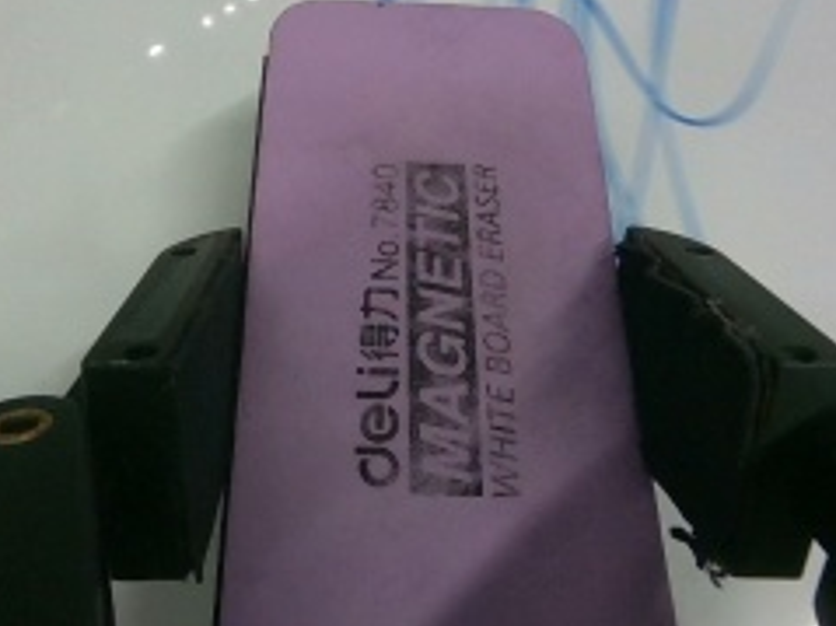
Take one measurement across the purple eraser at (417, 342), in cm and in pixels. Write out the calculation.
Real size ≈ 4.3 cm
Edge pixels: (246, 342), (624, 342)
Size in the image = 624 - 246 = 378 px
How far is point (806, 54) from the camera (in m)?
0.161
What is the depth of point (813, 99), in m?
0.155
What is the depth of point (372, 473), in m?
0.080
